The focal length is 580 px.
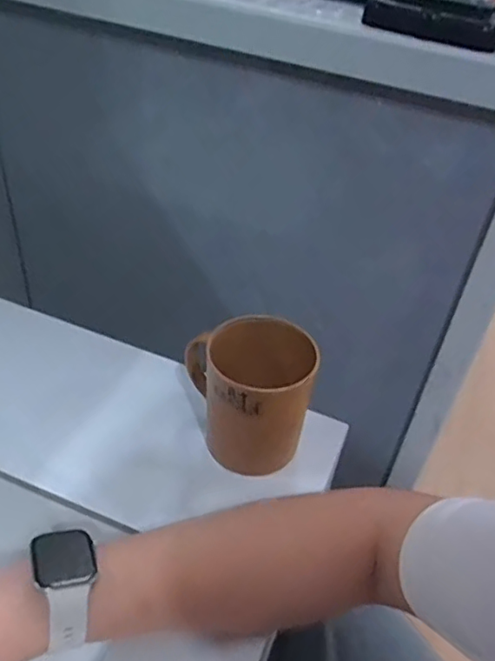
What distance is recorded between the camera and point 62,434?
1.647ft

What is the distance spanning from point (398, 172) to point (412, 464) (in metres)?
0.350

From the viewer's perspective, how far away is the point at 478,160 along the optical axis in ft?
1.551

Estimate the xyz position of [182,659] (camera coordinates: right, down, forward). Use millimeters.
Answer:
(-41, 210, 364)

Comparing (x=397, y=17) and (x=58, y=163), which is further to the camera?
(x=58, y=163)

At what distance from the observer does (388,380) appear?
656 mm

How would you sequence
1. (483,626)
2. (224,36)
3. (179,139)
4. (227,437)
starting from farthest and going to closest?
(179,139)
(224,36)
(227,437)
(483,626)

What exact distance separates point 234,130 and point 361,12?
0.528ft

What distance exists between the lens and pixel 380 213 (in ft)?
1.826

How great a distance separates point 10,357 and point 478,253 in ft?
1.458

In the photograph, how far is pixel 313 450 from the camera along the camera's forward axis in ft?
1.673

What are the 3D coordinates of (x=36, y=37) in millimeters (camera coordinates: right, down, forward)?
(-222, -306, 632)

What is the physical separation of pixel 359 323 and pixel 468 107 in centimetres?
25.0

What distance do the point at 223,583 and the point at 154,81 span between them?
0.487 meters

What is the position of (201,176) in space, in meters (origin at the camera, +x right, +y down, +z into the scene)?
(-0.049, -0.166, 0.646)

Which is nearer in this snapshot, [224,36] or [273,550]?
[273,550]

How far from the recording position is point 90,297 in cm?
77.8

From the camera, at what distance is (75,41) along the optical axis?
62.2 centimetres

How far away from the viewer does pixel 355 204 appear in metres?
0.568

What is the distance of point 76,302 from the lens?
787 millimetres

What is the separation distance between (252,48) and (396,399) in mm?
393

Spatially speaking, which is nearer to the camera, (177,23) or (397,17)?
(397,17)

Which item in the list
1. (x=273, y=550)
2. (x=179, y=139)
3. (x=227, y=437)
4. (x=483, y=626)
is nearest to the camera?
(x=483, y=626)
